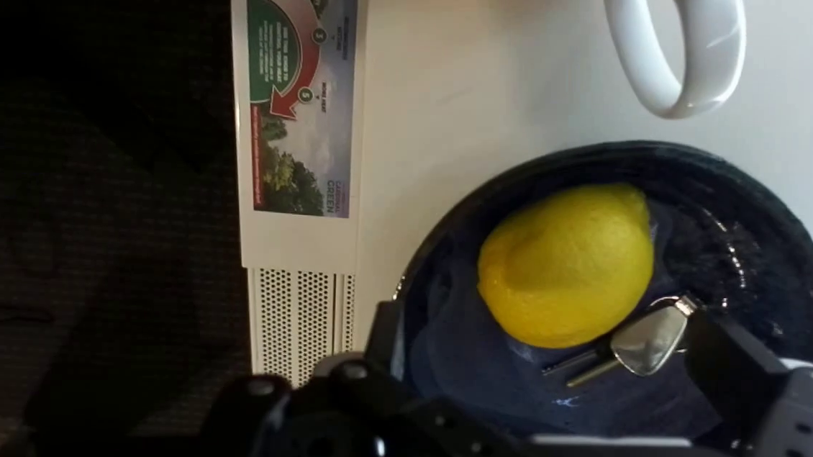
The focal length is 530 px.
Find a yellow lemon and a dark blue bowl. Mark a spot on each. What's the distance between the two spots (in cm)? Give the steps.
Yellow lemon: pixel (568, 262), depth ≈ 18.6 cm
Dark blue bowl: pixel (755, 288), depth ≈ 23.1 cm
Gap in the image plane ≈ 9.2 cm
Depth gap = 23.1 - 18.6 = 4.5 cm
Straight-line distance = sqrt(gap in the image plane^2 + depth gap^2) = sqrt(9.2^2 + 4.5^2) = 10.2 cm
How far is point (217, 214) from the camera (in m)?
1.032
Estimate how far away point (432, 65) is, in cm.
22.4
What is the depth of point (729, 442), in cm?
24.5
